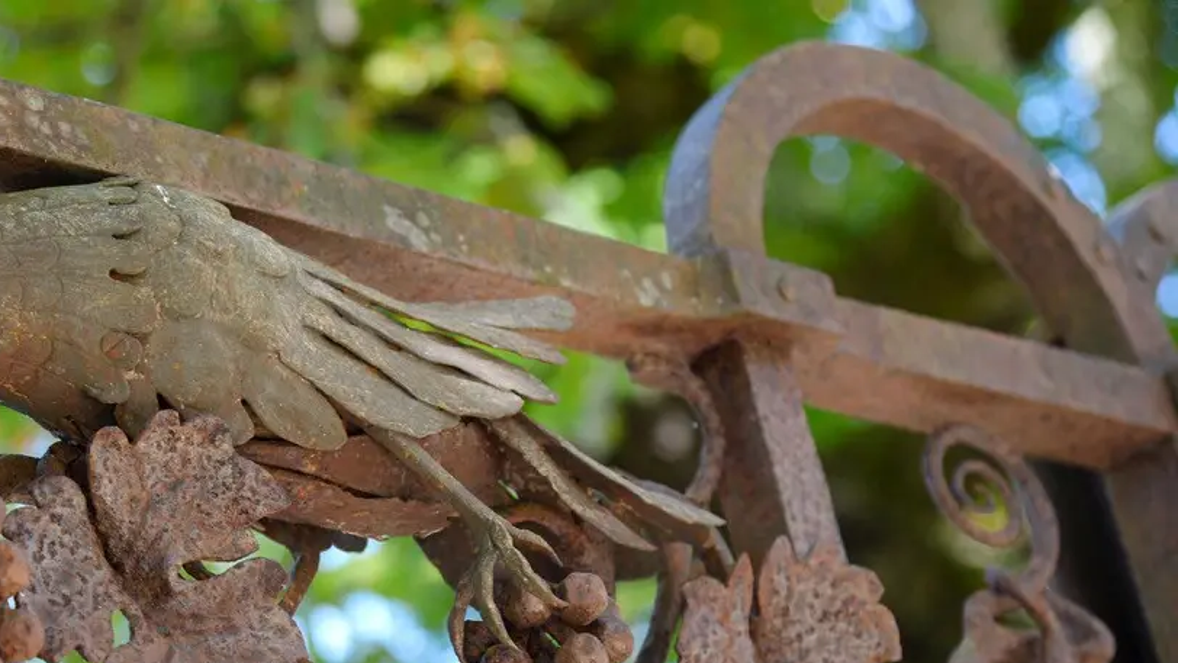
1. Wider than 4 cm? I mean the bird's wing at (316, 338). Write 1 for yes and 0 for no.
1
2. Give me the depth of the metal grape leaf at (171, 612).
The camera is separated from the metal grape leaf at (171, 612) by 104.3 cm.
3. Distance of the bird's wing at (316, 338) from the lens?
The bird's wing at (316, 338) lies at roughly 110.1 cm from the camera.
